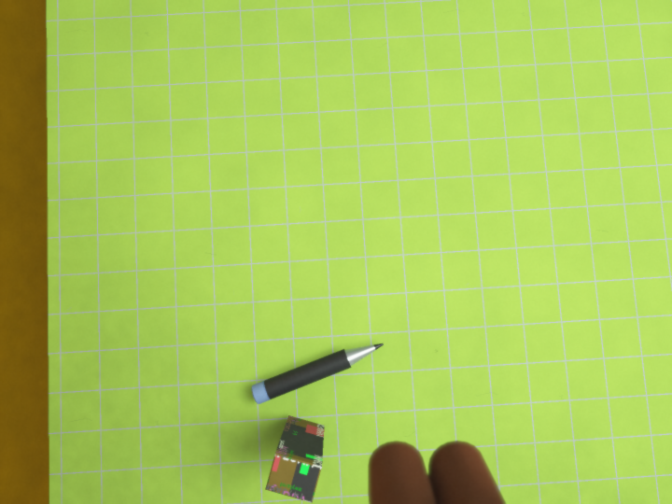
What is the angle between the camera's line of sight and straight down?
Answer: around 5°
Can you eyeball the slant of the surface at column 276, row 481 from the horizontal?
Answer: around 0°
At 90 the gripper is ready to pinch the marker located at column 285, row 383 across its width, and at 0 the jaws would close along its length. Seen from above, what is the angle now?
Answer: around 21°
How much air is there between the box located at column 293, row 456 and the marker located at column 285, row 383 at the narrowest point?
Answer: around 0.018 metres
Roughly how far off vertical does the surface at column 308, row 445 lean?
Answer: around 0°
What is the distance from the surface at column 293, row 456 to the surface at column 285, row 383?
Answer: around 0.076 metres
